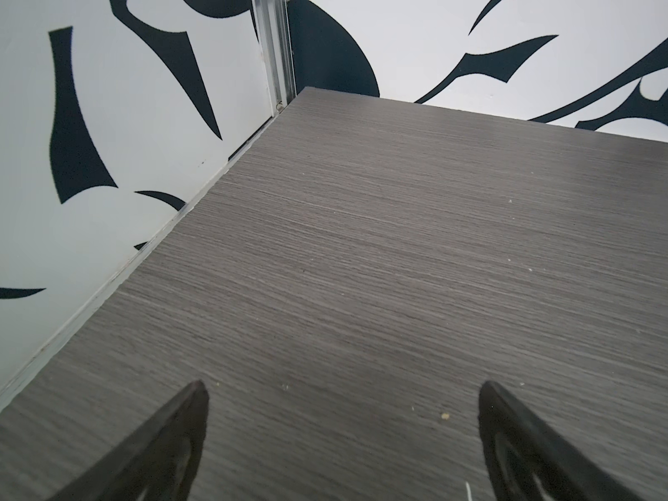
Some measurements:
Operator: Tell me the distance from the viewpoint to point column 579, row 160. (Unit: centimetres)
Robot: 29.4cm, roughly.
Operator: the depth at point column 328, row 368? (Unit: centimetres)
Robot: Depth: 17.1cm.
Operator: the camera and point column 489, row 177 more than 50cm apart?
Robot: No.
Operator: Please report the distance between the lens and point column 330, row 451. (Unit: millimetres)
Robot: About 146mm.
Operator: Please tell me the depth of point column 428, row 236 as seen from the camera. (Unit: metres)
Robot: Point column 428, row 236 sits about 0.234m away.
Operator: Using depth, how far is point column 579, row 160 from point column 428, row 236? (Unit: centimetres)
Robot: Close to 21.1cm.
